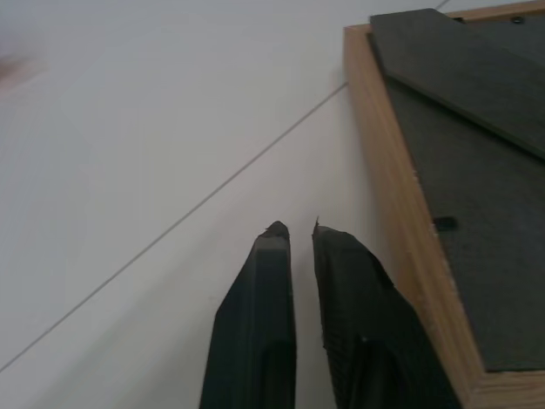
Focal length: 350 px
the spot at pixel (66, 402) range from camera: 118 mm
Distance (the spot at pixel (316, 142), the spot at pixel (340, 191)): 33 mm
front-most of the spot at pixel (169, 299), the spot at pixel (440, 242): The spot at pixel (440, 242)
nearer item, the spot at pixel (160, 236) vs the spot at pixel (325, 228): The spot at pixel (325, 228)
